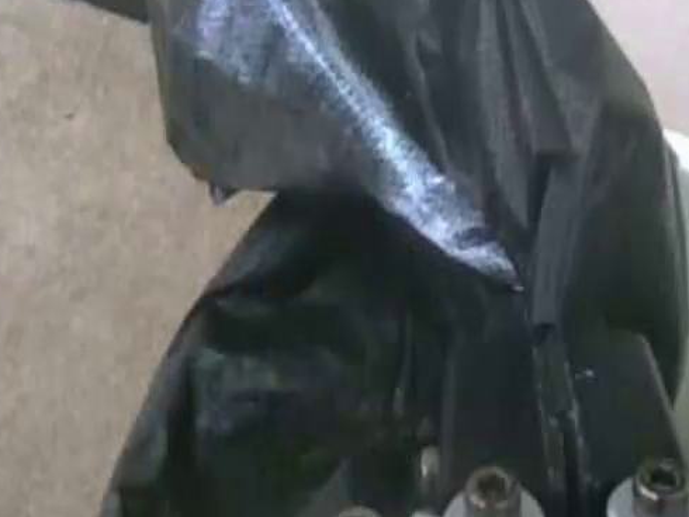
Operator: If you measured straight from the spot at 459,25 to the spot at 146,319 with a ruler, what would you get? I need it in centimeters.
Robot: Around 49.3 centimeters
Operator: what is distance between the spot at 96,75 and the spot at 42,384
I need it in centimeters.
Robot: Around 26.0 centimeters
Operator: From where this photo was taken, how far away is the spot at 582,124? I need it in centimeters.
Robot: Around 12.9 centimeters
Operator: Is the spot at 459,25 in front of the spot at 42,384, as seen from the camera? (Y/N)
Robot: Y
